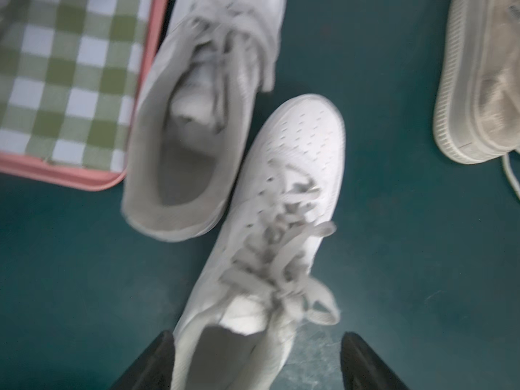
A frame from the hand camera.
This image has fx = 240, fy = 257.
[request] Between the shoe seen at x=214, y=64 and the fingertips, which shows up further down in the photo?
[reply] the fingertips
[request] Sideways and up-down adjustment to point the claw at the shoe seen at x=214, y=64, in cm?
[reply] left 3.2 cm, then up 9.8 cm
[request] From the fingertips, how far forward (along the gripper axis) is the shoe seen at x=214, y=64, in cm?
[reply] ~13.6 cm
